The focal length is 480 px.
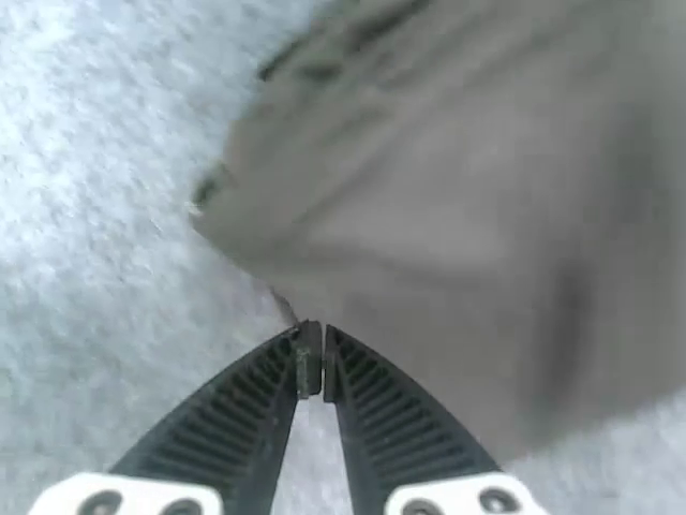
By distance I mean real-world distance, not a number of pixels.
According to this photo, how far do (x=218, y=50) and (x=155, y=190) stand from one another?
5.2cm

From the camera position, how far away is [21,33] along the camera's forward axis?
15.3 centimetres

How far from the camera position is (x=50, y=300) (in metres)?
0.18

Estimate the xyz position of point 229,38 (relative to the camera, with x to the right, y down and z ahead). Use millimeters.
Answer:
(-40, -71, 156)

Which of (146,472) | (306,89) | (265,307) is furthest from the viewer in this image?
(265,307)

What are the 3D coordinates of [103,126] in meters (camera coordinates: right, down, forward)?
(-0.084, -0.044, 0.162)

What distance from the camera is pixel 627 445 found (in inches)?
8.25

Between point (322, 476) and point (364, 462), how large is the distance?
0.14 meters

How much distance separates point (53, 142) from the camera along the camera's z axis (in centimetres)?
16.3

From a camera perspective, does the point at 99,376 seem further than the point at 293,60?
Yes

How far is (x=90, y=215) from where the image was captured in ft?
0.56

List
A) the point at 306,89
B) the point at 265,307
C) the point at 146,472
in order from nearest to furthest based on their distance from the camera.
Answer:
the point at 146,472 → the point at 306,89 → the point at 265,307

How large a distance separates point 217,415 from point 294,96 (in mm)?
105

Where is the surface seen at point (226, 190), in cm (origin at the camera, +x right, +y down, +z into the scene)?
(-4.4, -2.3, 16.7)

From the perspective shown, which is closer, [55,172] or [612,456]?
[55,172]

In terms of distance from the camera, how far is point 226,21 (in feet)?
0.51

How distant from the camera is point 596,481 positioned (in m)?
0.21

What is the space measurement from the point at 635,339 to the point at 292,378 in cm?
13.7

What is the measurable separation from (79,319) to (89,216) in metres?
0.04

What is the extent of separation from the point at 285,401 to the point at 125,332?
0.338 ft

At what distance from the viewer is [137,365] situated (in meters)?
0.19

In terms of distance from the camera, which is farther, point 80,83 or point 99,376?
point 99,376

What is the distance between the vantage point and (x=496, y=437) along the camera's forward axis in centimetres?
19.3
